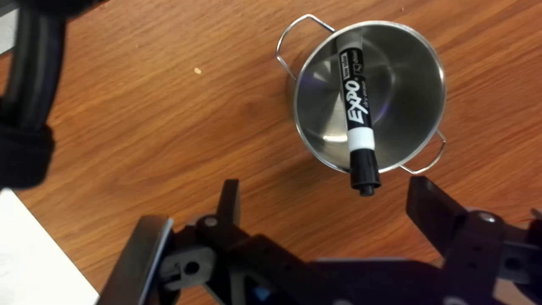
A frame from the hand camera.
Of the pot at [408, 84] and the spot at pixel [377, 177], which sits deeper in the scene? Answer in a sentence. When the pot at [408, 84] and the spot at pixel [377, 177] are compared by camera distance, the farther is the pot at [408, 84].
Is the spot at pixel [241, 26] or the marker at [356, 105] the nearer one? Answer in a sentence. The nearer to the camera, of the spot at pixel [241, 26] and the marker at [356, 105], is the marker at [356, 105].
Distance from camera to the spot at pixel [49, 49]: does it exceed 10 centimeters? yes
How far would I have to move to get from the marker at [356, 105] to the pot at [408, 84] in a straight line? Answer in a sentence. Going straight from the marker at [356, 105] to the pot at [408, 84] covers 5.4 centimeters.
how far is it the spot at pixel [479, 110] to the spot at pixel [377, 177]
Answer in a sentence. As the crow flies, the spot at pixel [479, 110] to the spot at pixel [377, 177] is 15.8 centimeters.
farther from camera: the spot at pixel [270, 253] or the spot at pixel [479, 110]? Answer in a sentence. Between the spot at pixel [270, 253] and the spot at pixel [479, 110], the one lying at greater depth is the spot at pixel [479, 110].
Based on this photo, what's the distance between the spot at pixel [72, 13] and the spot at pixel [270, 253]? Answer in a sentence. The vector from the spot at pixel [72, 13] to the spot at pixel [270, 253] has a length of 24.5 centimeters.
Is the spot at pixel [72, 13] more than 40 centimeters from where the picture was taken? no
